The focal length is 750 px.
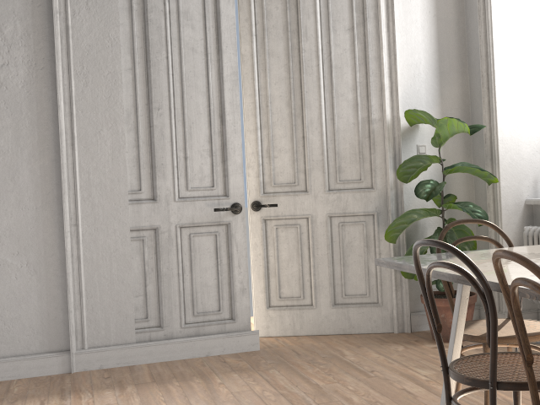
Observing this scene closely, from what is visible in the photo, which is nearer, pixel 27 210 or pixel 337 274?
pixel 27 210

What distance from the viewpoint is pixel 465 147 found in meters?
5.63

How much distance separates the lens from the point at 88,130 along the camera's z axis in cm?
493

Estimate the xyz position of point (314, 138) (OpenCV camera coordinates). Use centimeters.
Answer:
(33, -47, 555)

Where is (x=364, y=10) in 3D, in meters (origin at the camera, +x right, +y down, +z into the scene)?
(0.70, -1.42, 5.49)

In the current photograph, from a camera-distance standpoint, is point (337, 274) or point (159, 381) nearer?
point (159, 381)

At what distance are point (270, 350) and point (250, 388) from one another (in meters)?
0.96

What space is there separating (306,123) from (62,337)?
2.26m

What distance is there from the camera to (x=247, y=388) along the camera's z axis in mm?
4224

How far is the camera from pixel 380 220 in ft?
18.0

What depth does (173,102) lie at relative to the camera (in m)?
5.10

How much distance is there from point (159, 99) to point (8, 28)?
3.37 ft

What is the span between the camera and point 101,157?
4.95 metres

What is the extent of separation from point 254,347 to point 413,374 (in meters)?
1.29

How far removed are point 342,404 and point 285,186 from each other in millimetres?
2160

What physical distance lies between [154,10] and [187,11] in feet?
0.74

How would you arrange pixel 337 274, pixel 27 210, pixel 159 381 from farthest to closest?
pixel 337 274 → pixel 27 210 → pixel 159 381

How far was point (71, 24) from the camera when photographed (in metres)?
4.90

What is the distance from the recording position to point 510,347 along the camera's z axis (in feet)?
11.3

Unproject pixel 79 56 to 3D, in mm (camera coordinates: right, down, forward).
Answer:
(-1230, -950, 4912)

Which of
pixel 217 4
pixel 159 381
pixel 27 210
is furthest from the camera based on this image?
pixel 217 4

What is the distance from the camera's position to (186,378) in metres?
4.54

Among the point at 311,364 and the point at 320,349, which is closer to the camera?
the point at 311,364
